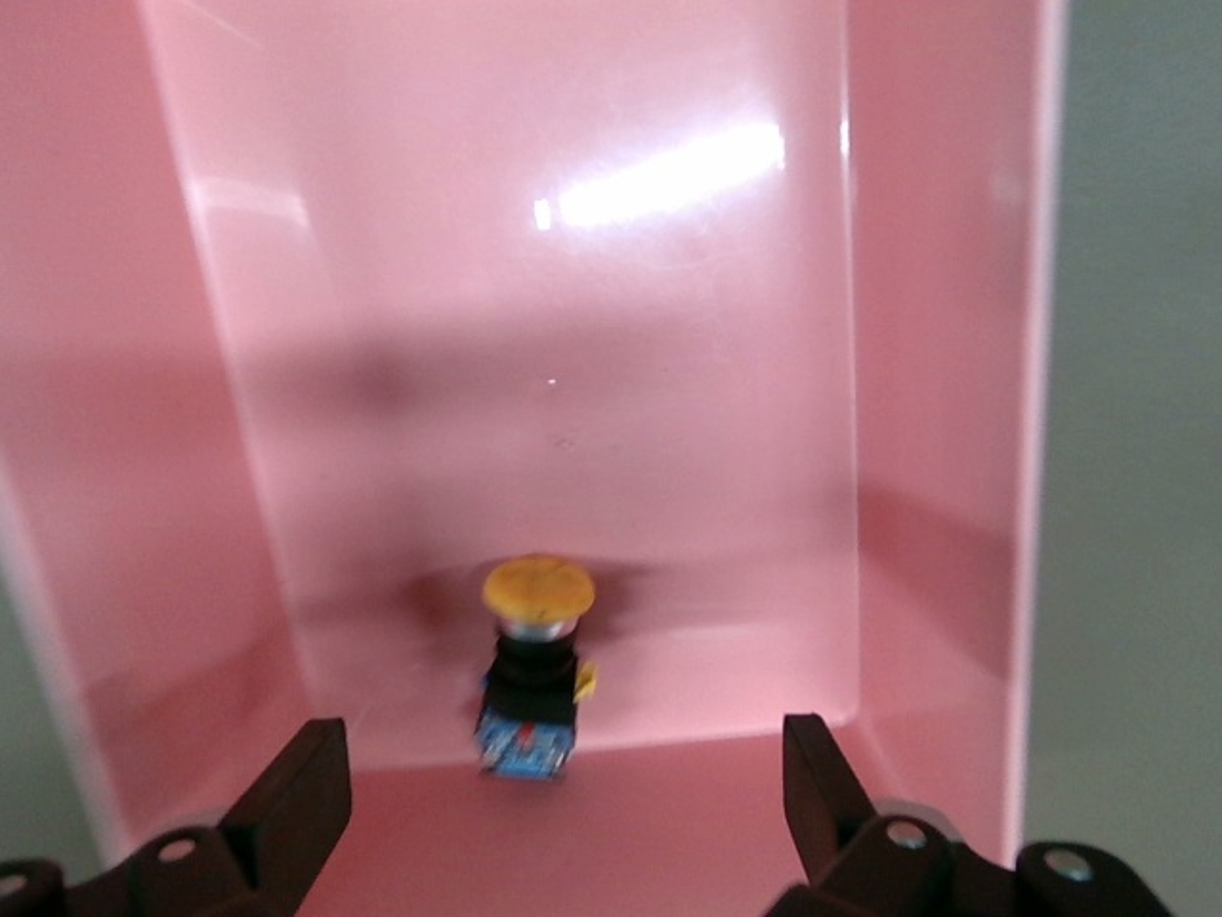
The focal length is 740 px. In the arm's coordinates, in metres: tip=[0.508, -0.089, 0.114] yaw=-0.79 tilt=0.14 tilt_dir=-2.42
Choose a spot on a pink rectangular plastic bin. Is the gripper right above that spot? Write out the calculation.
Pink rectangular plastic bin: pixel (396, 295)
Going straight down, the gripper lands at: (586, 536)
Offset right in the image ≈ -0.065 m
Offset up in the image ≈ 0.091 m
Image right, in the arm's axes = (cos(yaw), sin(yaw)) = (cos(-0.79), sin(-0.79)) = (0.704, -0.710)
Image up, in the arm's axes = (-sin(yaw), cos(yaw)) = (0.710, 0.704)
Move = offset right × image right + offset up × image up = -0.065 × (0.704, -0.710) + 0.091 × (0.710, 0.704) = (0.019, 0.110) m
Target = tip + move = (0.508, -0.089) + (0.019, 0.110) = (0.527, 0.021) m
Length of the move = √(0.019² + 0.110²) = 0.112 m
Lined up (within 0.02 m)? 0.112 ≥ 0.02, so no
